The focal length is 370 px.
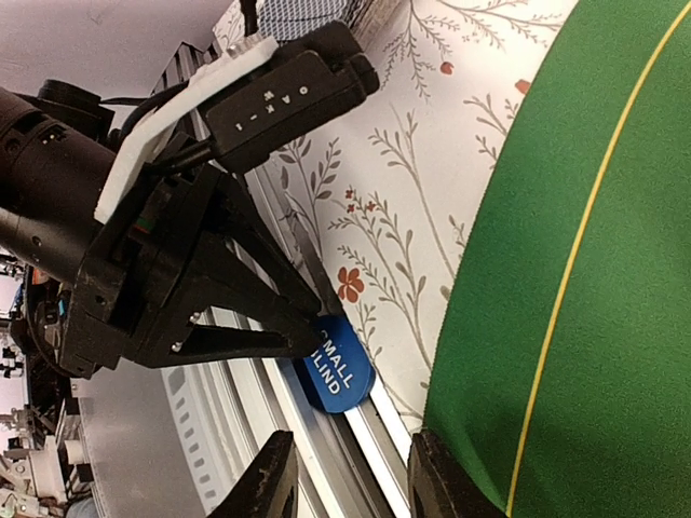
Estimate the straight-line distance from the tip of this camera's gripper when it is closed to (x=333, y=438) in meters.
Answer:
0.076

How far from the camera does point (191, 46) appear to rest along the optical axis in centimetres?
35.5

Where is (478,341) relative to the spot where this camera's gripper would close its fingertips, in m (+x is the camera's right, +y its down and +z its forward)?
(0.041, -0.025, 0.020)

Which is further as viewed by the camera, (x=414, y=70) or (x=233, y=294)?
(x=414, y=70)

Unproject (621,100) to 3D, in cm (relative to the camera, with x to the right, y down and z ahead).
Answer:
(9.0, -5.1, 9.0)

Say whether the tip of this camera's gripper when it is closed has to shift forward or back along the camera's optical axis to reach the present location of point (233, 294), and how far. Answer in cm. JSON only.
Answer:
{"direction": "forward", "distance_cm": 2.7}

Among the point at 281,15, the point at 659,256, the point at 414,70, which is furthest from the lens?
the point at 281,15

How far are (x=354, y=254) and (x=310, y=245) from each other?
0.173ft

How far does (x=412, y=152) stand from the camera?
14.2 centimetres

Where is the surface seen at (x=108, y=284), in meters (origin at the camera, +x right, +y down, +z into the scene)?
(-0.066, 0.008, 0.087)

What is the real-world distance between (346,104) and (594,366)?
10.3 cm

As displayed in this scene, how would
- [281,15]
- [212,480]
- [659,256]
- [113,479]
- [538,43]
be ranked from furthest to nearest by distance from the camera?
[113,479] > [281,15] > [212,480] > [538,43] > [659,256]

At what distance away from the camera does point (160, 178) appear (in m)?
0.119

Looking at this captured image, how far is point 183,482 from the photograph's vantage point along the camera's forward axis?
0.711 ft

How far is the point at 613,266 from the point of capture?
8.9cm

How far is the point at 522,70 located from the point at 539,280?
7.8 cm

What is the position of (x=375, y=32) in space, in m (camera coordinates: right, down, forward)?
(0.014, -0.115, 0.164)

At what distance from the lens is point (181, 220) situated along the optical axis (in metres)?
0.115

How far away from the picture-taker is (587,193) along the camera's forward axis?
96 mm

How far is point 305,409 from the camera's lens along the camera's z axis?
6.47 inches

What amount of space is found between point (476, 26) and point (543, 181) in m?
0.079

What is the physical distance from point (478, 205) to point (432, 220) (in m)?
0.019

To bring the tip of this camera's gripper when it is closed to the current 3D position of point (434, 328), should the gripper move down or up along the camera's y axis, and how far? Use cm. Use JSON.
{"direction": "up", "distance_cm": 2.7}

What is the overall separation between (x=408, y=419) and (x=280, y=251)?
3.50 inches

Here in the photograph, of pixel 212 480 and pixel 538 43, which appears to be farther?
pixel 212 480

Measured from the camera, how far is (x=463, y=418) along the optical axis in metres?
0.110
